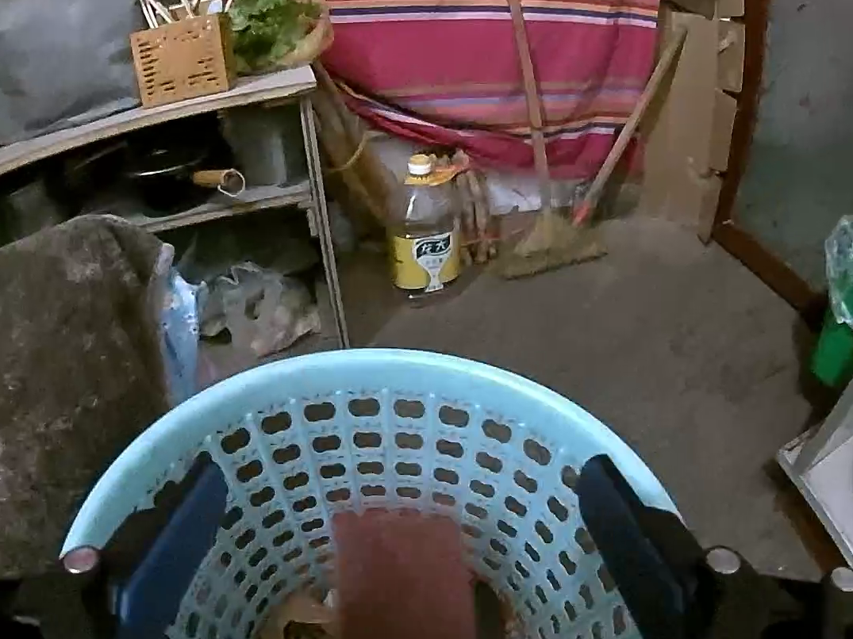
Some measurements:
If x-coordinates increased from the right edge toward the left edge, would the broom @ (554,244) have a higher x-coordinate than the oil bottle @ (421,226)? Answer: no
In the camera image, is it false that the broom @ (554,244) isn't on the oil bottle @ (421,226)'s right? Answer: yes
